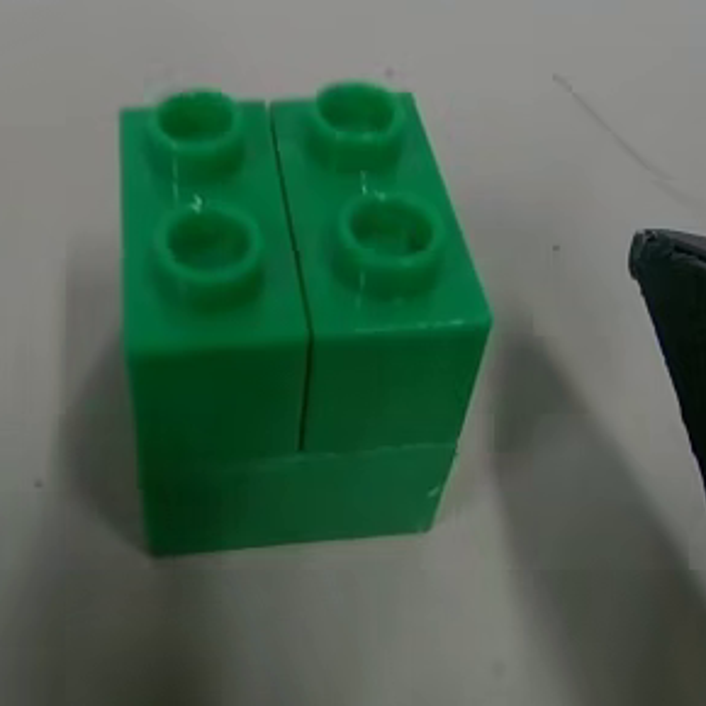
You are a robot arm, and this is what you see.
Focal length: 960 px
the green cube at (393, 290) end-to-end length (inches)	1.5
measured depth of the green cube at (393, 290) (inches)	3.4
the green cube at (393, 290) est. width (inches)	0.6
